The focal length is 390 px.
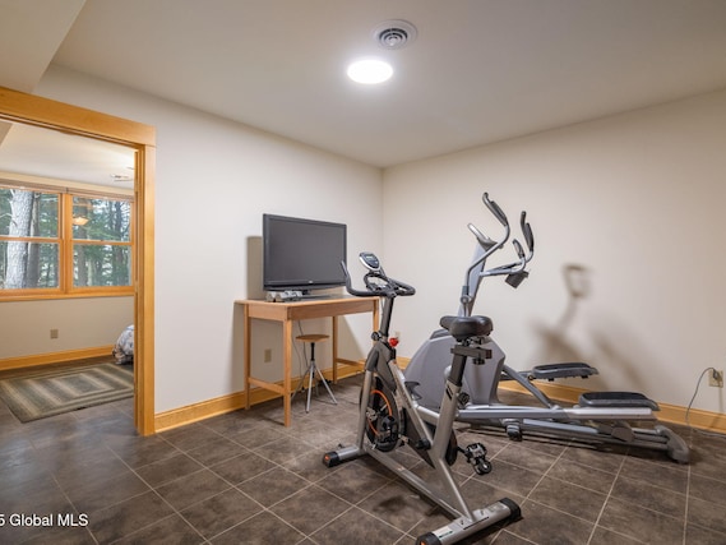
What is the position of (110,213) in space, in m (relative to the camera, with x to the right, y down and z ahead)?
(-3.70, -0.86, 5.79)

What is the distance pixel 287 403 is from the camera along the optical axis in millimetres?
2893

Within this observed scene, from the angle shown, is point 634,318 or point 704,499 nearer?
point 704,499

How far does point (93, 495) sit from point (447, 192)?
3.74 metres

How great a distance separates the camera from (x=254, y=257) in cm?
345

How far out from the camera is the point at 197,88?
8.83 ft

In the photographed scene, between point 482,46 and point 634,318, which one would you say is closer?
point 482,46

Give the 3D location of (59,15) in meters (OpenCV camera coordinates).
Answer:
(-1.22, -1.03, 1.58)

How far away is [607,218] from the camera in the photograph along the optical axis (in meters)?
3.18

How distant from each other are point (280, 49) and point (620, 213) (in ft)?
9.17

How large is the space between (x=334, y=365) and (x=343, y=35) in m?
2.96

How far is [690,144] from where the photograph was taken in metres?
2.82

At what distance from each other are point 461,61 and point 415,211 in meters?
2.25

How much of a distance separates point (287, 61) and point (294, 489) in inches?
94.8

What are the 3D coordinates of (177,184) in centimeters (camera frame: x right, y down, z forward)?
(-138, -65, 293)

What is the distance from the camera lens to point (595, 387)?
3.22 metres

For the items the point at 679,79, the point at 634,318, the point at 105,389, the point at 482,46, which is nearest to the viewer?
the point at 482,46

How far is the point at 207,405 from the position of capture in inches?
122

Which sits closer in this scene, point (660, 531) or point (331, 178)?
point (660, 531)

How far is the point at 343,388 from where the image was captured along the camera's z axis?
152 inches

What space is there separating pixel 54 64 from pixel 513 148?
3529mm

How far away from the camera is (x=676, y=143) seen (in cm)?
288

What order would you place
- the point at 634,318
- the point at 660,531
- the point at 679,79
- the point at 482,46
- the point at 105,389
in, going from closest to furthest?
1. the point at 660,531
2. the point at 482,46
3. the point at 679,79
4. the point at 634,318
5. the point at 105,389
